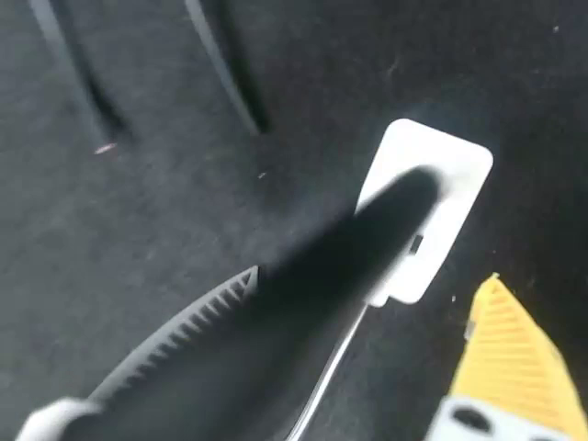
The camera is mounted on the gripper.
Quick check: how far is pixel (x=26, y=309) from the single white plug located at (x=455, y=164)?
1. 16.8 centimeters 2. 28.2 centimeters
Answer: 1. 16.8 centimeters
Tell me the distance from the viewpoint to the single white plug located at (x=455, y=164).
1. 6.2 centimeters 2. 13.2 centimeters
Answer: 2. 13.2 centimeters
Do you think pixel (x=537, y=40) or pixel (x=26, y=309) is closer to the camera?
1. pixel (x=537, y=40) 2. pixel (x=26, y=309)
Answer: 1. pixel (x=537, y=40)
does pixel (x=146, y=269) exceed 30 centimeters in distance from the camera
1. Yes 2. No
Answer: 2. No
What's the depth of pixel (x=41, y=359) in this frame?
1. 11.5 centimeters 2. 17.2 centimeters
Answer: 2. 17.2 centimeters
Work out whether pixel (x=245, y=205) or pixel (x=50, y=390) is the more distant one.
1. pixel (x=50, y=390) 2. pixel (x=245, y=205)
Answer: 1. pixel (x=50, y=390)
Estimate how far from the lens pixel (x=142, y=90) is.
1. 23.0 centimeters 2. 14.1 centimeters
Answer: 2. 14.1 centimeters
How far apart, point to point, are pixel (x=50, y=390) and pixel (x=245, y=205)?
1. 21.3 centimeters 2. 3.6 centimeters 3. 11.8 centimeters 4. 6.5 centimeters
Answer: 3. 11.8 centimeters
